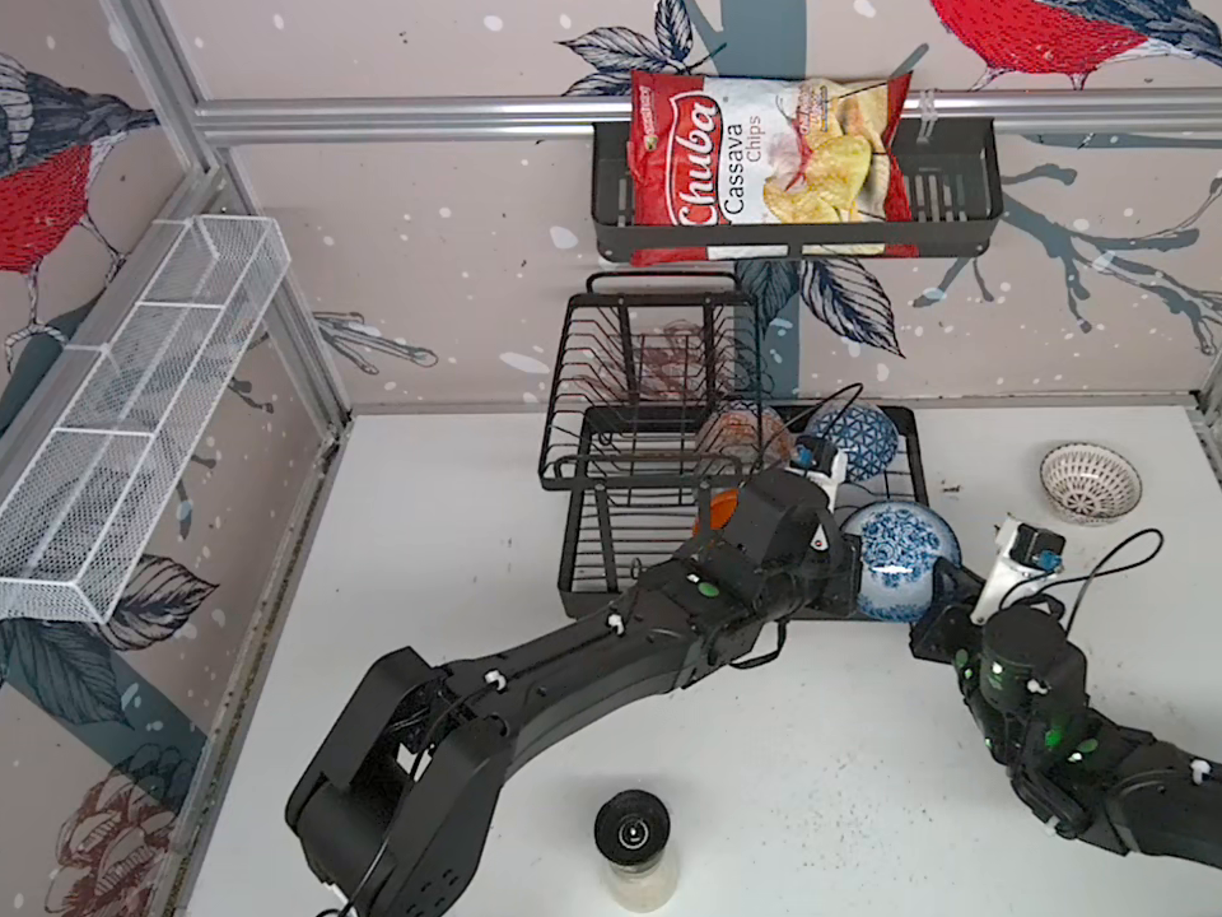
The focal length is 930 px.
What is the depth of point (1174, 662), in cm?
99.6
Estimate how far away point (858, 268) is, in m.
1.158
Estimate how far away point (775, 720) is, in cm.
95.4
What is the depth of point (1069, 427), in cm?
123.5
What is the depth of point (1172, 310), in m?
1.200
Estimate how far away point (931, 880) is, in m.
0.845
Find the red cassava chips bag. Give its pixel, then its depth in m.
(821, 191), 0.906 m
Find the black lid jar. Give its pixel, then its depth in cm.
(632, 827), 76.1 cm
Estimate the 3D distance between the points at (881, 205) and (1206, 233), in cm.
45.7
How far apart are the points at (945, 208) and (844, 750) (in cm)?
56.8
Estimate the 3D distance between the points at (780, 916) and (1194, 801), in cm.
40.3
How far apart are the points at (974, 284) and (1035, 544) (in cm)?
54.6
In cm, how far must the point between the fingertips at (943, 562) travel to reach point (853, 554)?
13.4
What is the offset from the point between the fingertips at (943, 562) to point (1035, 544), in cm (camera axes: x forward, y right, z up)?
-13.4, 4.1, 2.5
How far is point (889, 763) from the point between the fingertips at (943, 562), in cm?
21.7
